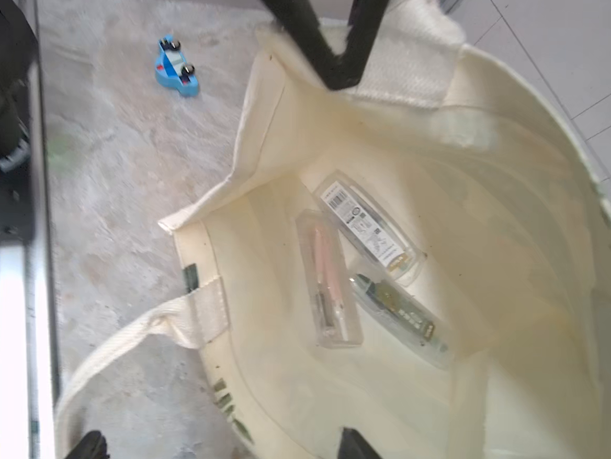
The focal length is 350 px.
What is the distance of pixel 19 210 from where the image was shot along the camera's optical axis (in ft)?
0.914

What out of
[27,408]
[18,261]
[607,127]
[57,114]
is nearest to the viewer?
[27,408]

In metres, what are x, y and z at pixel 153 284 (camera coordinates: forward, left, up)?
(0.321, 0.149, -0.051)

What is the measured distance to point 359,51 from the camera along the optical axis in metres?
0.166

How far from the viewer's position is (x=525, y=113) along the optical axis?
169mm

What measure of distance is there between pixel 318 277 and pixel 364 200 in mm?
96

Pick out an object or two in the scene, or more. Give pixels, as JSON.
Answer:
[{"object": "canvas bag", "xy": [517, 401]}]

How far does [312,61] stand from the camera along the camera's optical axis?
164 mm

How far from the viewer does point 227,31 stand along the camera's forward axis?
520 mm

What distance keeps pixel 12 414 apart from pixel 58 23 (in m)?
0.424

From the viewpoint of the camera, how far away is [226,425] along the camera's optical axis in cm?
30.3

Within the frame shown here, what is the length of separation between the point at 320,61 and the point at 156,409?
27.6cm

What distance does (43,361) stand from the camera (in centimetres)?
24.9

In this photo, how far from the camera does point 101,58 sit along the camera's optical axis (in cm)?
39.8

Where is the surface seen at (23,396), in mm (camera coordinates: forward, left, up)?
(234, 224, -125)

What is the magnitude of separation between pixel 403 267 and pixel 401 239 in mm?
28

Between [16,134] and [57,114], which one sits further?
[57,114]

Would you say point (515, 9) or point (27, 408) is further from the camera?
point (515, 9)
